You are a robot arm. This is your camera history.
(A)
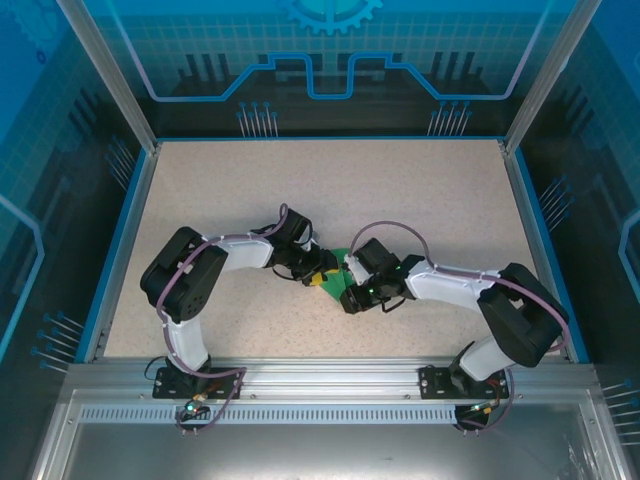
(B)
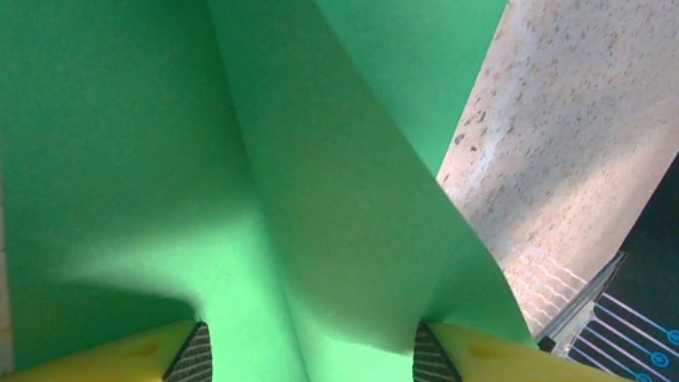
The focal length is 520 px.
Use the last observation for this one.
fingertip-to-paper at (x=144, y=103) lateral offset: 0.02 m left.
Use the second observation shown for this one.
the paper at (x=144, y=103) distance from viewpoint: 0.06 m.
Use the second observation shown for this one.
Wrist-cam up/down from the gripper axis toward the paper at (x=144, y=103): Up.
